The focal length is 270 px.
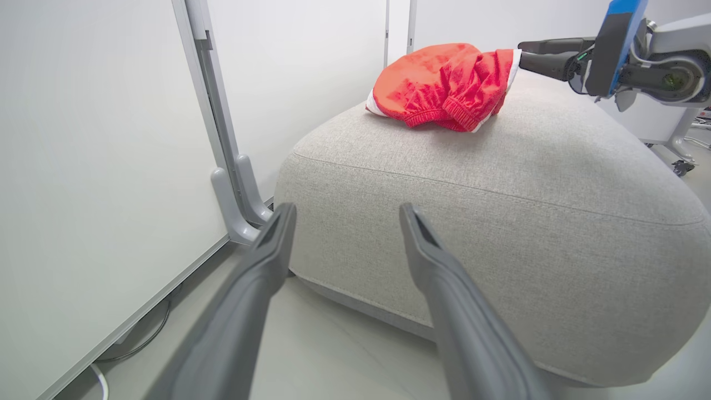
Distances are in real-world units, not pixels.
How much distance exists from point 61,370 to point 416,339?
0.560m

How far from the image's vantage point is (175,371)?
0.051m

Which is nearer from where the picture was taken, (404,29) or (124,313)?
(124,313)

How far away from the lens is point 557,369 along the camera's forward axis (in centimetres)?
31.8

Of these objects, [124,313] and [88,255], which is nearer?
[88,255]

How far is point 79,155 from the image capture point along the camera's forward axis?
0.358 m

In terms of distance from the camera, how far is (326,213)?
0.383m

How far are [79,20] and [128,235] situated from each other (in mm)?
313

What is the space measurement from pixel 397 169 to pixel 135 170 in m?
0.419

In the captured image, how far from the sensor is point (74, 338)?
1.257ft

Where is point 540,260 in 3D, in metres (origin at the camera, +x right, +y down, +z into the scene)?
(0.194, 0.071, 0.275)

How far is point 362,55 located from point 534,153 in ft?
3.306

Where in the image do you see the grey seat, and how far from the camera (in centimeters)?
[500, 234], 28.8 centimeters

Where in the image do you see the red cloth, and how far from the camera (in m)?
(433,84), 0.372 m

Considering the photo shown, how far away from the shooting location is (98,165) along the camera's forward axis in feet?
1.251

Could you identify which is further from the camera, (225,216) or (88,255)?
(225,216)

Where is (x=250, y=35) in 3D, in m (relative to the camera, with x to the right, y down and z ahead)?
(-0.228, -0.348, 0.598)

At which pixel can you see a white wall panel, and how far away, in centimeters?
(83, 167), 36.5 centimeters

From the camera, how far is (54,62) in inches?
12.39

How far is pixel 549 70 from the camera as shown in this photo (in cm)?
31.4
